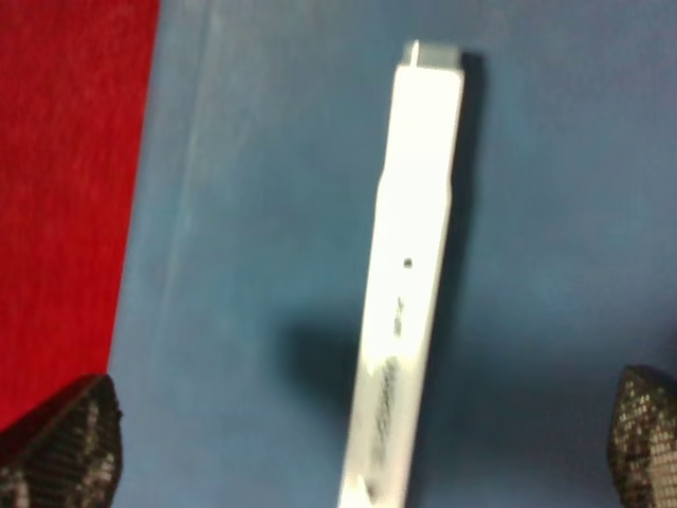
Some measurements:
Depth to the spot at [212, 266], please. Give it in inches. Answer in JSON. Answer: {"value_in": 6.5}
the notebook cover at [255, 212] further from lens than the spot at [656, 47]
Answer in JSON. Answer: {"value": true}
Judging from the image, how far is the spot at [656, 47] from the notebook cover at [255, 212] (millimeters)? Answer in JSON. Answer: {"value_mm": 96}
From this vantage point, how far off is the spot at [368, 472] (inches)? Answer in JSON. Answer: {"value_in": 6.2}
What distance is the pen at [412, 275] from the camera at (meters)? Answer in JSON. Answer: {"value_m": 0.141}
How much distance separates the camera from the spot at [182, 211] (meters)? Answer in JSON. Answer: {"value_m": 0.161}
